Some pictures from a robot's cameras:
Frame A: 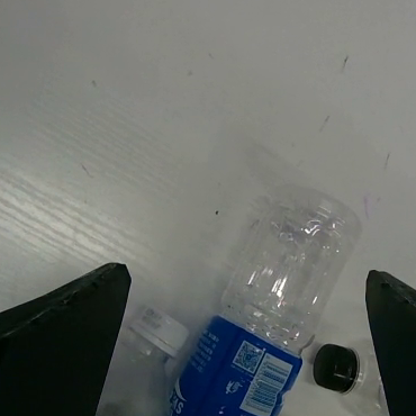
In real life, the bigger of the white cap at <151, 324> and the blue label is the blue label.
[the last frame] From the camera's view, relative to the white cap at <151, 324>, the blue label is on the right.
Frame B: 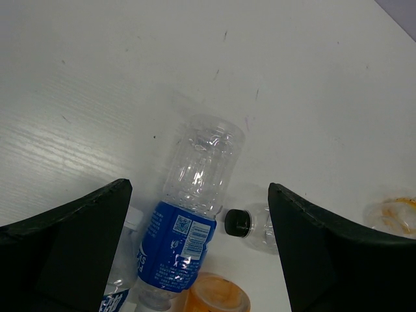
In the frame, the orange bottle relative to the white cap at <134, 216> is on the right.
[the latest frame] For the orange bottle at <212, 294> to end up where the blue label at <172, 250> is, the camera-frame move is 1.4 inches to the left, 2.2 inches up and 1.2 inches back.
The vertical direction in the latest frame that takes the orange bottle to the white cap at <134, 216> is up.
